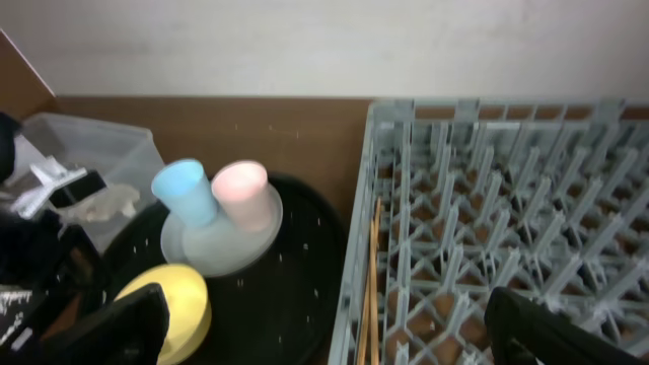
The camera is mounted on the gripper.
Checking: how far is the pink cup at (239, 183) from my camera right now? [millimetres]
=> roughly 467 millimetres
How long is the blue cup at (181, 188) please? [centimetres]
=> roughly 10.1 centimetres
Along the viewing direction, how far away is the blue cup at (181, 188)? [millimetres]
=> roughly 491 millimetres
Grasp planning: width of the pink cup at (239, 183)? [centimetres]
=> roughly 6.7 centimetres
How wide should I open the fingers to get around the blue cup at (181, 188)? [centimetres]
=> roughly 6.4 centimetres
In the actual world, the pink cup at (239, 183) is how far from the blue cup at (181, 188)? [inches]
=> roughly 3.8 inches
